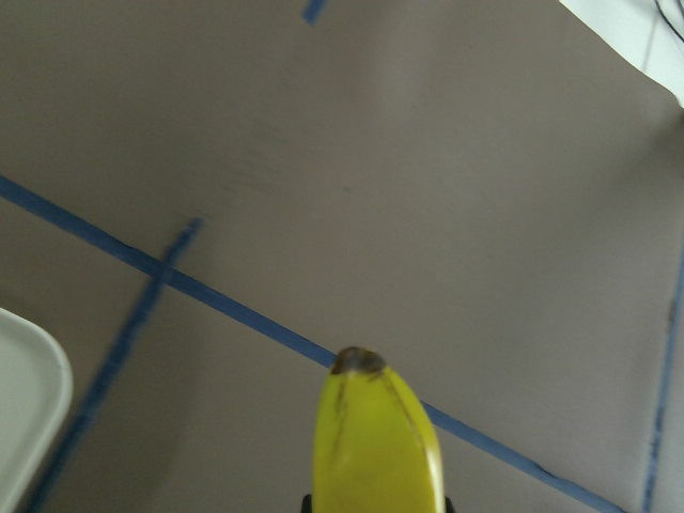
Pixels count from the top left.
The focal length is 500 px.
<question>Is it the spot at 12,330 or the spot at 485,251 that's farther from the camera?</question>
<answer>spot at 485,251</answer>
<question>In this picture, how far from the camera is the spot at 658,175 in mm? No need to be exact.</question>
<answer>477</answer>
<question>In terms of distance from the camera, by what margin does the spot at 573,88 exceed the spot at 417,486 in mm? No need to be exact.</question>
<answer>323</answer>
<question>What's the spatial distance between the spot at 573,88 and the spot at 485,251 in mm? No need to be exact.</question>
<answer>194</answer>
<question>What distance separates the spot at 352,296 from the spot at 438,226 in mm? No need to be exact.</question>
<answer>90</answer>
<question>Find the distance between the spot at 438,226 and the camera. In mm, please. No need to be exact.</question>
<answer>368</answer>
